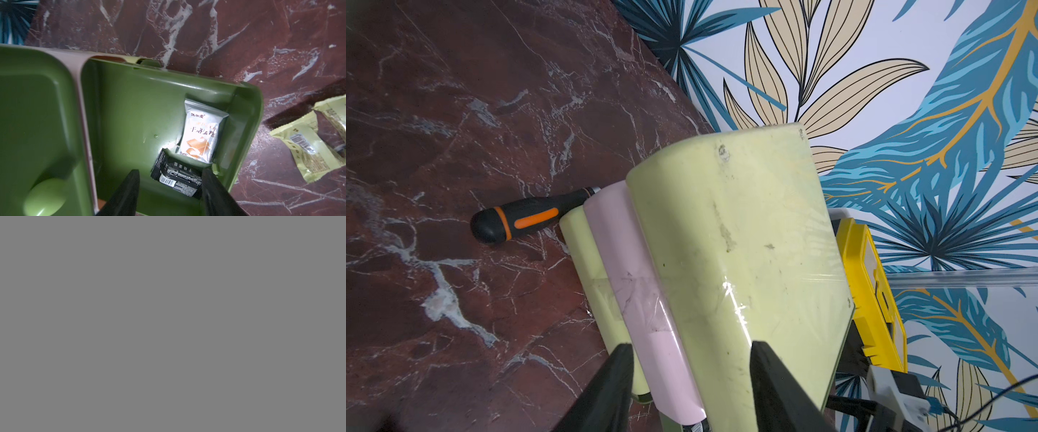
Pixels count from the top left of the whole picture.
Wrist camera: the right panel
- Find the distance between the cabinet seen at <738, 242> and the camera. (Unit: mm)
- I'd estimate 139 mm.
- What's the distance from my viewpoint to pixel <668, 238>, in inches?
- 5.7 in, roughly.
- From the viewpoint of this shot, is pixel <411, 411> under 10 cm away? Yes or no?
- No
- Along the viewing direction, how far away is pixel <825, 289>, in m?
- Approximately 0.212 m.
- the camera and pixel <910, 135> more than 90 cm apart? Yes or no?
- No
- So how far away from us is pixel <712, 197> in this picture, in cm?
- Roughly 13.4 cm.
